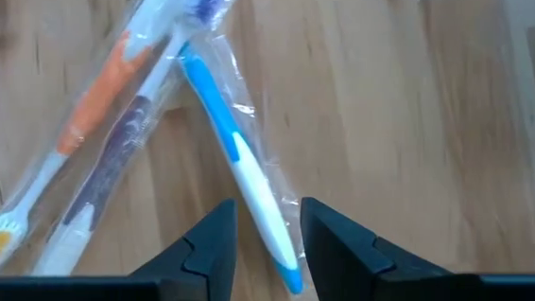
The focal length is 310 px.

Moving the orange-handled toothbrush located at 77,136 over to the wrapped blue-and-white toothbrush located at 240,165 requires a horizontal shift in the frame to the right.
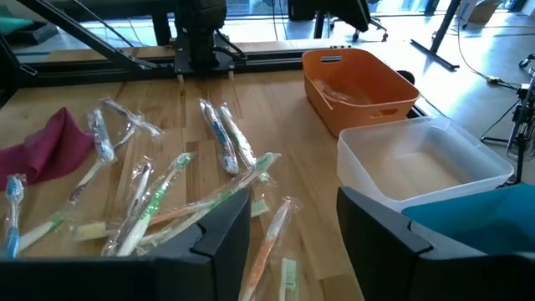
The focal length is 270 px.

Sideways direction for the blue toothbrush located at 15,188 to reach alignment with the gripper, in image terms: right.
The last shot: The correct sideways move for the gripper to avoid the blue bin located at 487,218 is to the left.
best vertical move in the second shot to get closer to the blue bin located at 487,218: down
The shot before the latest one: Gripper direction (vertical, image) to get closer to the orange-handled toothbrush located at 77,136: up.
